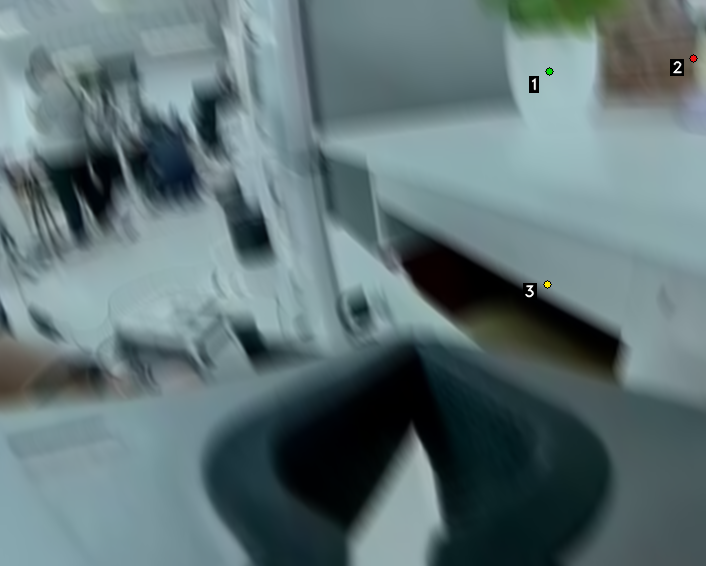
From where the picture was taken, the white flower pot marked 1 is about 6.6 inches away.
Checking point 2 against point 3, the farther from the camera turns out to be point 2.
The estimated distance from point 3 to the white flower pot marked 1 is 5.8 inches.
